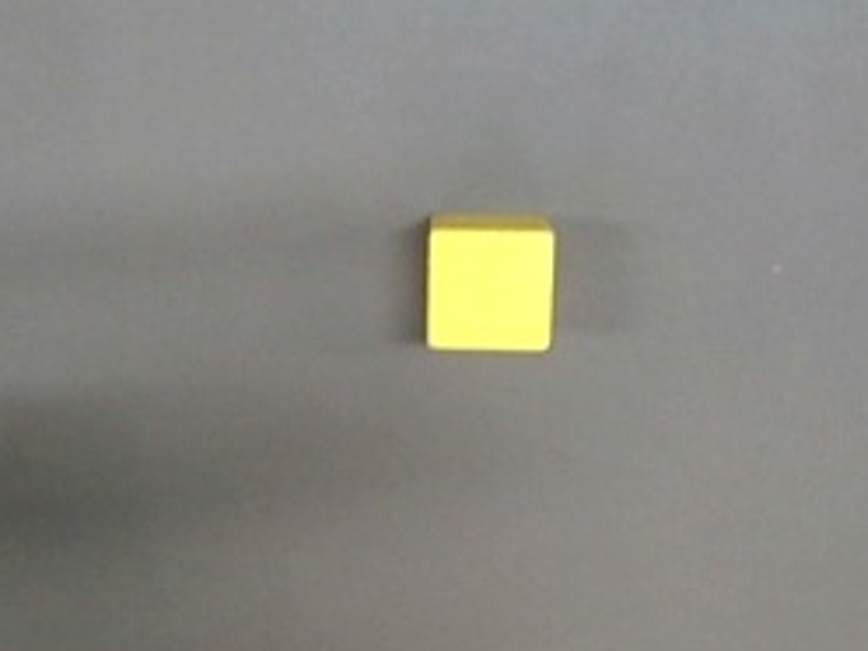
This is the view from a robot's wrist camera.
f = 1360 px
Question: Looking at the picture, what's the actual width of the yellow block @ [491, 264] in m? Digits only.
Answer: 0.049

